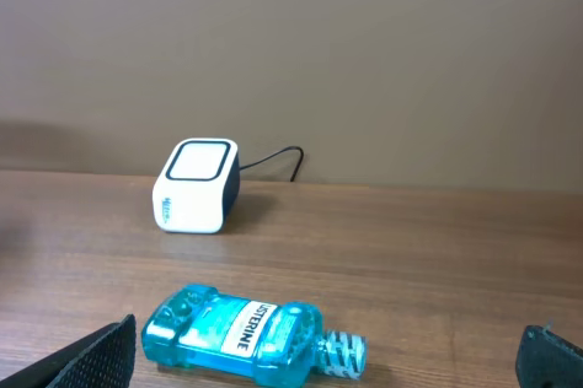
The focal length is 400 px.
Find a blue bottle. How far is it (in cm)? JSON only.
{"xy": [260, 340], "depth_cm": 28.0}
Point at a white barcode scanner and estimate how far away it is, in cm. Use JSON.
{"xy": [197, 186], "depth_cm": 48.3}
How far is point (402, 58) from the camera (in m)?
0.539
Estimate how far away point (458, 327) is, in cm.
35.3
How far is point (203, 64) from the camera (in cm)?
57.7
